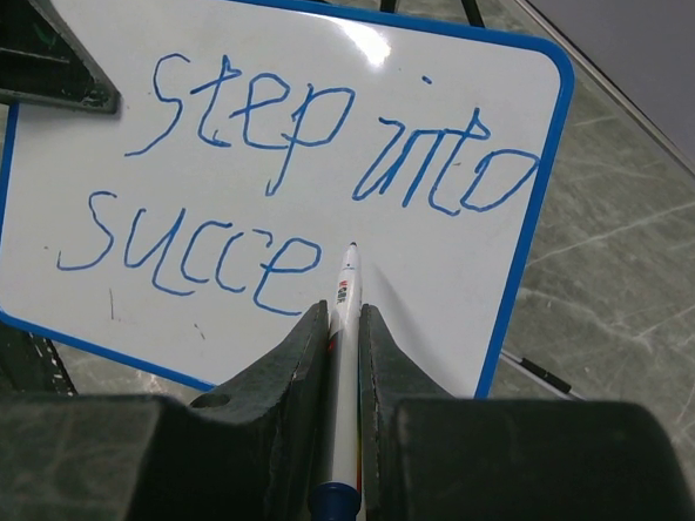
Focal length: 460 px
Quick one: depth of the spot at [649, 109]? Answer in a sentence.
=> Measured from the camera, the spot at [649, 109] is 587 mm away.
Which is the more distant of the spot at [96, 63] and the spot at [33, 519]? Answer in a sentence.
=> Between the spot at [96, 63] and the spot at [33, 519], the object deeper in the scene is the spot at [96, 63].
which is nearer, the spot at [554, 391] or the spot at [61, 36]
Answer in a sentence.
=> Weighing the spot at [554, 391] against the spot at [61, 36] for camera distance, the nearer is the spot at [61, 36].
I'd like to know how much farther the spot at [616, 47] is than the spot at [68, 86] from where the camera is. Answer in a sentence.
=> Taking the spot at [68, 86] as the reference, the spot at [616, 47] is farther away by 326 mm.
Work out how far the spot at [649, 109] is from the spot at [554, 391]. Answer in a sentence.
=> Measured point to point, the spot at [649, 109] and the spot at [554, 391] are 399 mm apart.
